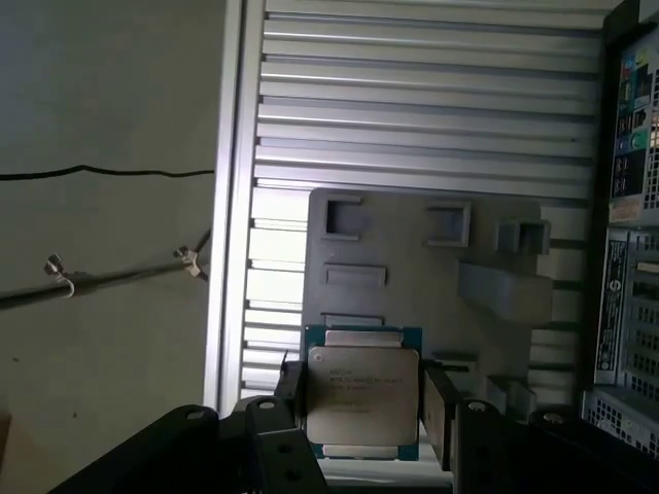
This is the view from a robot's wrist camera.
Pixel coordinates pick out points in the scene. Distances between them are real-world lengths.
Query: Quick check: how far is the spot at pixel [176, 218] from the spot at pixel [600, 143]? Answer in a sentence.
Result: The straight-line distance between the spot at pixel [176, 218] and the spot at pixel [600, 143] is 1114mm.
Query: How far back from the lens is the spot at pixel [600, 143]? Answer in a sentence.
Result: Looking through the camera, the spot at pixel [600, 143] is about 361mm away.
Query: Depth estimate for the spot at pixel [536, 99], please. Answer in a sentence.
Result: From the viewpoint of this photo, the spot at pixel [536, 99] is 380mm away.
Query: checking depth order, the spot at pixel [503, 228] or the spot at pixel [157, 320] nearer the camera? Answer in a sentence.
Result: The nearer to the camera, of the spot at pixel [503, 228] and the spot at pixel [157, 320], is the spot at pixel [503, 228].
Query: What's the camera depth reading for the spot at pixel [332, 450]? Answer in a sentence.
Result: The range from the camera to the spot at pixel [332, 450] is 157mm.
Query: From where the camera stands, is the spot at pixel [550, 387] or the spot at pixel [176, 218] closer? Answer in a sentence.
Result: Weighing the spot at pixel [550, 387] against the spot at pixel [176, 218] for camera distance, the nearer is the spot at pixel [550, 387].
